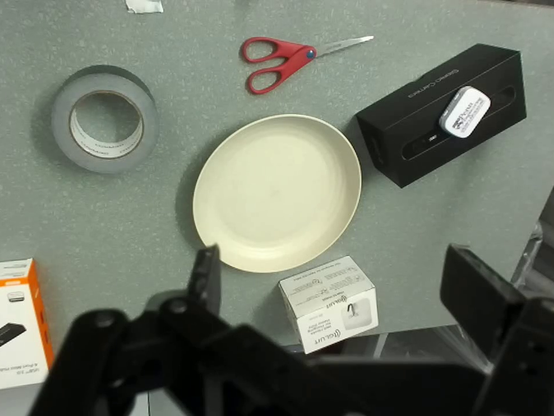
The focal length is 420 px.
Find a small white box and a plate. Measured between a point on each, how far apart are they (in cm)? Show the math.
Small white box: pixel (330, 304), depth ≈ 65.1 cm
Plate: pixel (275, 190), depth ≈ 62.5 cm
Offset in the image plane ≈ 19.4 cm
Depth offset = 65.1 − 62.5 = 2.6 cm
Distance = √(offset in the image plane² + depth offset²) = √(19.4² + 2.6²) = 19.6 cm
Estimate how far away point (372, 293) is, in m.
0.666
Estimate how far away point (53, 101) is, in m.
0.504
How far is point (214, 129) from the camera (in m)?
0.565
